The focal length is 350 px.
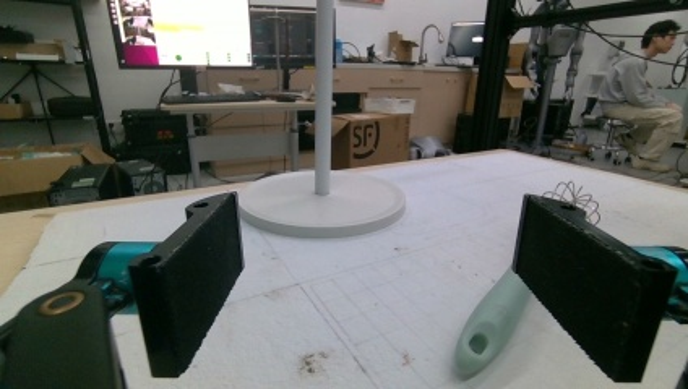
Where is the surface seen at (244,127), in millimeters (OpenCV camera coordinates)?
(-681, -459, 2395)

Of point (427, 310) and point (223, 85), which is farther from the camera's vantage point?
point (223, 85)

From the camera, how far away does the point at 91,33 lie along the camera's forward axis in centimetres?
256.4

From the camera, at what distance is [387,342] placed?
0.737 ft

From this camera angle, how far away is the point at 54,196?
135.8 centimetres

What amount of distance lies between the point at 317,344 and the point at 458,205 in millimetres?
296

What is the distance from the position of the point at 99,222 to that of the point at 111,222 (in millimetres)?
12

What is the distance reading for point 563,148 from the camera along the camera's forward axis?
3.46 metres

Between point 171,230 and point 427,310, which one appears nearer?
point 427,310

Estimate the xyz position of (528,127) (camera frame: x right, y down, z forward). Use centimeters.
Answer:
(184.6, -67.7, 352.2)

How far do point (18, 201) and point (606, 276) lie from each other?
112.86 inches

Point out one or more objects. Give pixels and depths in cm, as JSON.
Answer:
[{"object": "person", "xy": [640, 89], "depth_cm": 293.2}]

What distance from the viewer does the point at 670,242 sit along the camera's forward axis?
1.197 feet

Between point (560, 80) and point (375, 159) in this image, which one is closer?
point (375, 159)

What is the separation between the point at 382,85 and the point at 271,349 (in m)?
2.85

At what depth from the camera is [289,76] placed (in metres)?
2.15

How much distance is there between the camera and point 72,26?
2.52m

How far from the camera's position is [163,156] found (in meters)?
2.57
